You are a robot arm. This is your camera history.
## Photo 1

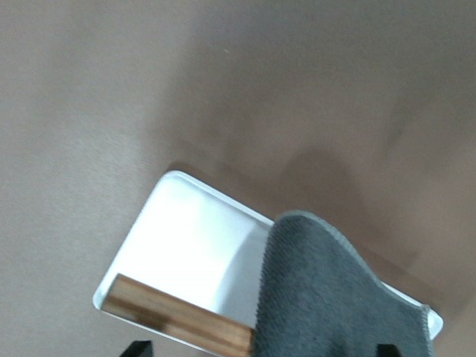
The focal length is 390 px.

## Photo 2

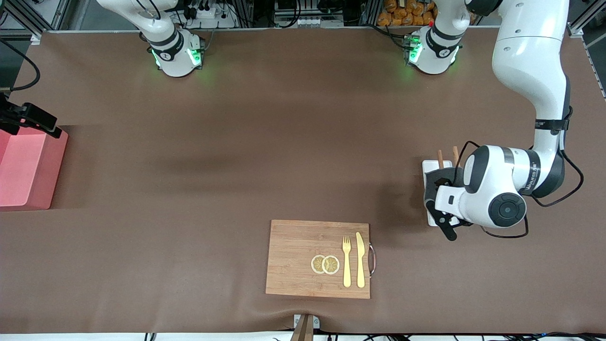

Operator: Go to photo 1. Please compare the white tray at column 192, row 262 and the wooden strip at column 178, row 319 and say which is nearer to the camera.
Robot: the wooden strip
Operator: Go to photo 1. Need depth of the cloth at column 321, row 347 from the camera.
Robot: approximately 17 cm
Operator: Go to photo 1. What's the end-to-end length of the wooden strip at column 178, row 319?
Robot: approximately 6 cm
